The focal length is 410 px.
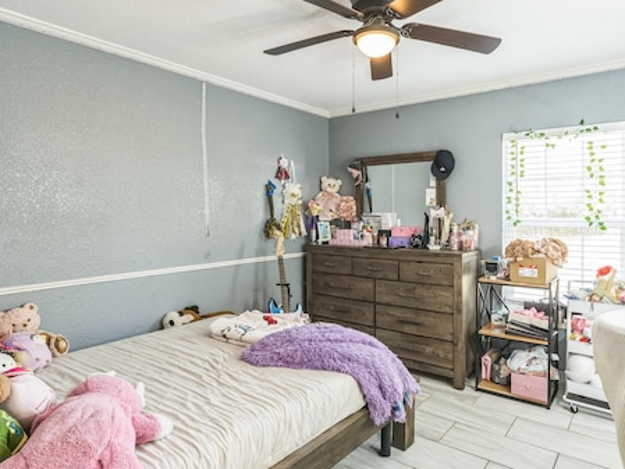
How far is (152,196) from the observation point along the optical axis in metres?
3.25

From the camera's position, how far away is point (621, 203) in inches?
115

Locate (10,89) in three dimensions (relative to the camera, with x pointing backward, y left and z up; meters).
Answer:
(-2.58, 1.79, 0.87)

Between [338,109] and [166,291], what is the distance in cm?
265

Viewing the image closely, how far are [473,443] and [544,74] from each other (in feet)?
9.31

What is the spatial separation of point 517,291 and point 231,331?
2.42m

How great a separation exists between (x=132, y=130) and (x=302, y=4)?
1.64 metres

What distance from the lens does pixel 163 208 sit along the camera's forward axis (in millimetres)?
3317

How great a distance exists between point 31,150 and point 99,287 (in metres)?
0.97

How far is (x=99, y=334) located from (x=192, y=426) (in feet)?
5.40

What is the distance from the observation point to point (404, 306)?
3.55 meters

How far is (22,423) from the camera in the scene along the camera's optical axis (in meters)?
1.47

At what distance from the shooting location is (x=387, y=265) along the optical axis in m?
3.65

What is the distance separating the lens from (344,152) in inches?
181

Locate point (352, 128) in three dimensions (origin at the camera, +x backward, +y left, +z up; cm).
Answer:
(-452, -46, 119)

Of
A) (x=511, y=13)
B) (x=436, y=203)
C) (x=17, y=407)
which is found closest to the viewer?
(x=17, y=407)

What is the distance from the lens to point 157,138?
3.27m

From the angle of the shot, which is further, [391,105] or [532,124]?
[391,105]

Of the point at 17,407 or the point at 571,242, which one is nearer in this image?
the point at 17,407

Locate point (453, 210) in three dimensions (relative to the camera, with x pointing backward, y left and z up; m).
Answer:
(-3.77, -1.34, 0.23)

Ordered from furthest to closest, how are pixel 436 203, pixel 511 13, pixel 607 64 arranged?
1. pixel 436 203
2. pixel 607 64
3. pixel 511 13

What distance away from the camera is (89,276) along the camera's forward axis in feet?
9.65

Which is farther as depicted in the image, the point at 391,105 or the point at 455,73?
the point at 391,105
